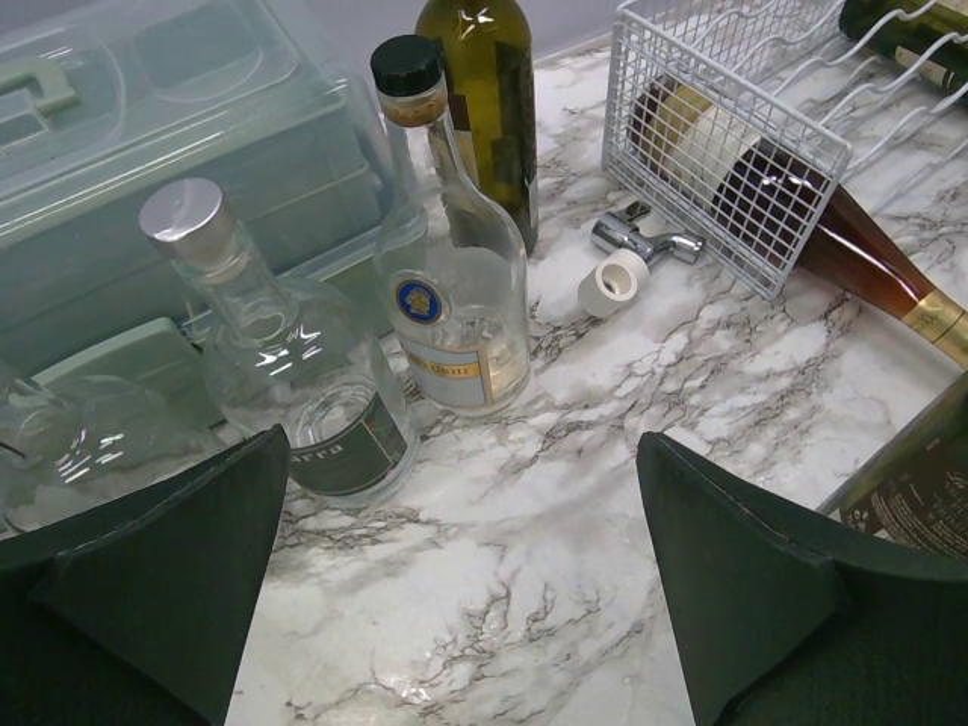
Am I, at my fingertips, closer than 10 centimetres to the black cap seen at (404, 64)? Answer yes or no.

no

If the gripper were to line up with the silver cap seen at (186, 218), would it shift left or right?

Left, judging by the image.

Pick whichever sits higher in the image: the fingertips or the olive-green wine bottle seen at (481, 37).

In the image, the olive-green wine bottle seen at (481, 37) appears higher than the fingertips.

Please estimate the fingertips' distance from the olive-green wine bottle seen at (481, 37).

Roughly 28.8 centimetres.

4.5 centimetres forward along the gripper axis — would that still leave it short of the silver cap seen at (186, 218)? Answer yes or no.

yes

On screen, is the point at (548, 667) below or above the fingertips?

The point at (548, 667) appears below the fingertips in the photo.

